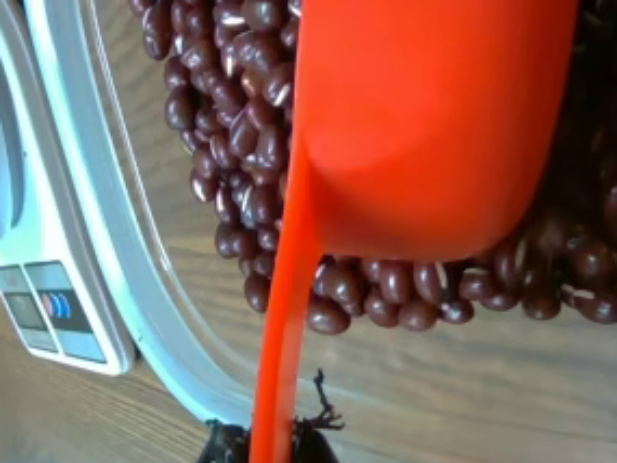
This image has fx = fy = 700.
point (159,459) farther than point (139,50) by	0.101 meters
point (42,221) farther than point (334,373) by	0.111 meters
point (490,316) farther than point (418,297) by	0.046 meters
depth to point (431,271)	0.115 meters
